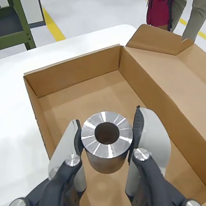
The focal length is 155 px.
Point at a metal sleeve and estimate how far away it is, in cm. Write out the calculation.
Position in the image: (91, 144)
Edge pixels: (85, 149), (132, 134)
Apparent size = √((132 − 85)² + (149 − 134)²) = 49 px
True size ≈ 3.5 cm
Depth = focal length × true size / apparent size = 155 × 3.5 / 49 = 11.1 cm
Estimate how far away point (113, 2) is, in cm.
202.0
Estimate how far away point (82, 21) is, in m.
1.745
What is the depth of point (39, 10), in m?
1.617
